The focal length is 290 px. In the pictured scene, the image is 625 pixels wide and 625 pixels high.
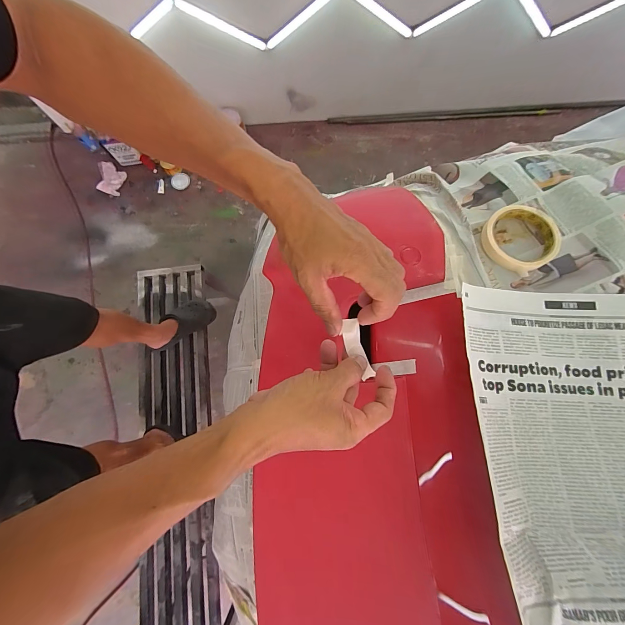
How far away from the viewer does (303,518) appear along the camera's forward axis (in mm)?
526

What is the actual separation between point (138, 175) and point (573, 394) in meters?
2.638

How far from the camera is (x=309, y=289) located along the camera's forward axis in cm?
26.7

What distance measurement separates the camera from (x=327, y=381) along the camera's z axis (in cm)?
25.2

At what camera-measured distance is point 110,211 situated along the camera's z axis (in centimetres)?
206.3

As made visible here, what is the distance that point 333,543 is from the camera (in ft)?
1.608

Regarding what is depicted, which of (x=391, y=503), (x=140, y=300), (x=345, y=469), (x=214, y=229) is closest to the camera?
(x=391, y=503)

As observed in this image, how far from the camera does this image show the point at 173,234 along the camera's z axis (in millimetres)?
2015

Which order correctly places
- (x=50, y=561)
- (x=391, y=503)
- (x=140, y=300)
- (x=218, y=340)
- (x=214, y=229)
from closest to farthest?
(x=50, y=561) < (x=391, y=503) < (x=140, y=300) < (x=218, y=340) < (x=214, y=229)

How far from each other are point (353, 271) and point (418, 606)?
491 millimetres

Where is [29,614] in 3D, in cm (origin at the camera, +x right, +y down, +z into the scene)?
(-17.5, 18.7, 18.0)

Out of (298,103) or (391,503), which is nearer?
(391,503)

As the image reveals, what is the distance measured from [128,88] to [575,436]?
0.563 m

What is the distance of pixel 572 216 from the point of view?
0.426 metres

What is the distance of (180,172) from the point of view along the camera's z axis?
2097mm

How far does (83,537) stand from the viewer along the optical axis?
7.87 inches

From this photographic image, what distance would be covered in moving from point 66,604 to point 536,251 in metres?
0.597

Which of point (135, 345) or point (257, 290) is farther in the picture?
point (135, 345)

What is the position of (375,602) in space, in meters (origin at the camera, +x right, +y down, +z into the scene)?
(0.090, 0.416, 0.417)

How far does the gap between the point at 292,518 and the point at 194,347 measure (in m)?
0.770

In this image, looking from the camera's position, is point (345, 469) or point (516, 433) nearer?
point (516, 433)

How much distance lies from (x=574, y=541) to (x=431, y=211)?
0.435m

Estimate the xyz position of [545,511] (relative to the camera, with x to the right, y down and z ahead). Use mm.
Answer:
(253, 216, 316)
